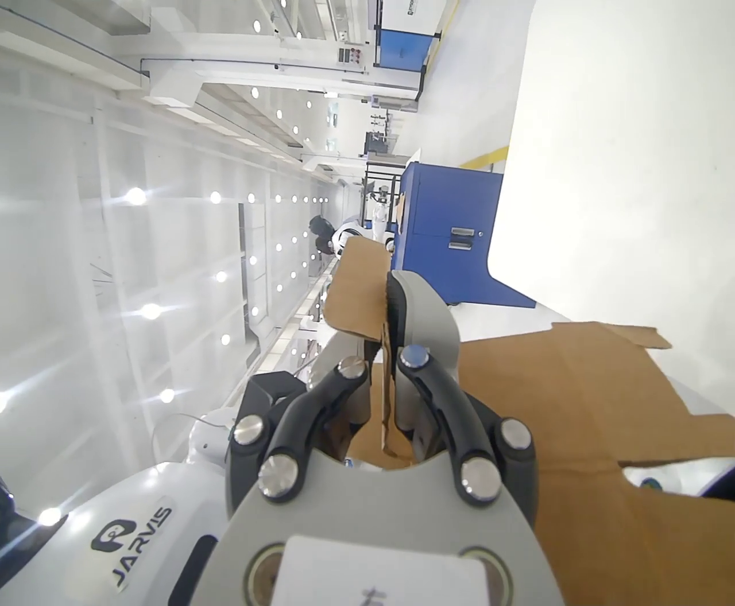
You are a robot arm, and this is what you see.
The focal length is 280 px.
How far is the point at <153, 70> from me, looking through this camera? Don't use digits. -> Three hundred forty-eight centimetres
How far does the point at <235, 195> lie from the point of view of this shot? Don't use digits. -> Five hundred sixty-two centimetres
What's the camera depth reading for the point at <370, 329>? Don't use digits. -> Ten centimetres
